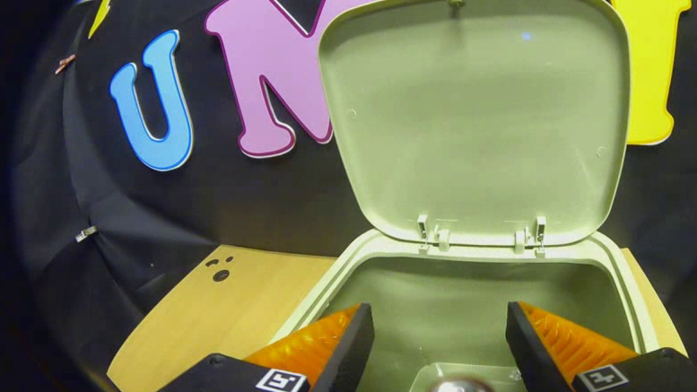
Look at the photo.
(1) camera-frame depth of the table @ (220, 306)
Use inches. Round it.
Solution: Roughly 24 in.
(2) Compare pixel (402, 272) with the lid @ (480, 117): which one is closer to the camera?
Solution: The lid @ (480, 117).
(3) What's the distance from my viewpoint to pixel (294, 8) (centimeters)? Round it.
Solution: Roughly 29 cm.
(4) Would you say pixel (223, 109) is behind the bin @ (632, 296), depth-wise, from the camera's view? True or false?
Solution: True.
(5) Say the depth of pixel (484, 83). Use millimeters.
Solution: Roughly 137 mm.
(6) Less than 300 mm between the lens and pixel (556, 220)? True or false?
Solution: True.
